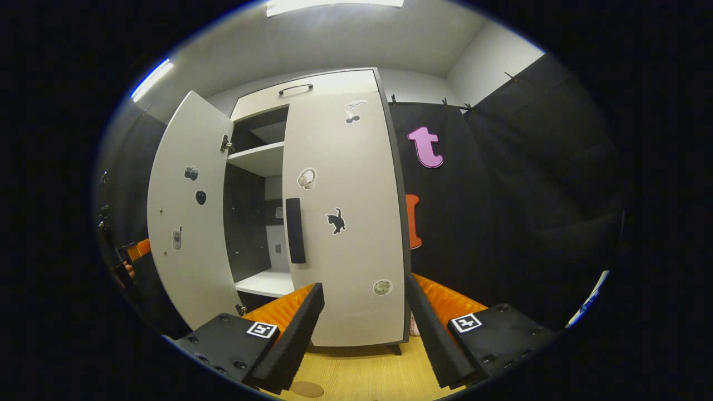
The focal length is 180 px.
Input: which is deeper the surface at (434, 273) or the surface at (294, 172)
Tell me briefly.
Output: The surface at (434, 273) is the more distant one.
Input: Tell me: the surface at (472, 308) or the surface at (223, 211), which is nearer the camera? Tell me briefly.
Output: The surface at (472, 308) is nearer the lens.
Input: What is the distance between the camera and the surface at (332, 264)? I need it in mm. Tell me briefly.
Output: The depth is 361 millimetres.
